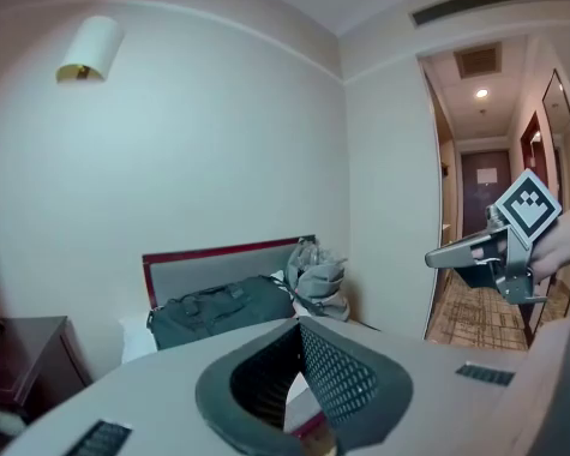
Operator: i need the depth for the spot at pixel x=337, y=177
I need it in millimeters.
Robot: Approx. 1270 millimetres
Operator: What depth does the camera see the spot at pixel x=316, y=239 at in millimeters?
Robot: Approx. 1166 millimetres
Operator: If you measured straight from the spot at pixel x=316, y=239 to the spot at pixel x=394, y=184 with a ruler, what would you get in millimeters?
Robot: Approx. 665 millimetres
Operator: Which is the closer of the two, the spot at pixel x=286, y=157 or the spot at pixel x=322, y=228?
Robot: The spot at pixel x=286, y=157
